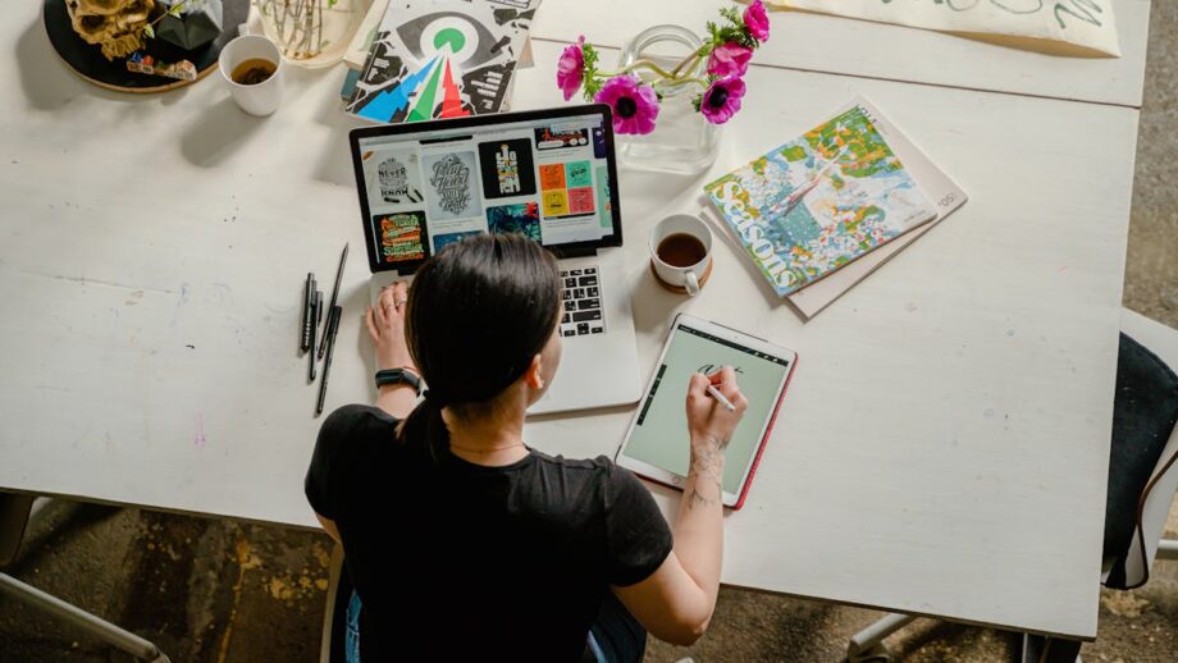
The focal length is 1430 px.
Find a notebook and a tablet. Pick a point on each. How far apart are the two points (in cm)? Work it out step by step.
Notebook: at (820, 200), depth ≈ 184.9 cm
Tablet: at (669, 408), depth ≈ 175.7 cm
Offset in the image plane ≈ 33.2 cm
Depth offset = 184.9 − 175.7 = 9.2 cm
Total distance = √(offset in the image plane² + depth offset²) = √(33.2² + 9.2²) = 34.5 cm
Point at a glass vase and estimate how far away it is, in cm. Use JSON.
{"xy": [674, 109], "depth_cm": 185.0}
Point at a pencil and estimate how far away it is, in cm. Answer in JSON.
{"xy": [328, 356], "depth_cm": 178.7}
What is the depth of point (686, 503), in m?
1.686
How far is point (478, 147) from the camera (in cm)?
176.7
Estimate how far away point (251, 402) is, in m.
1.774
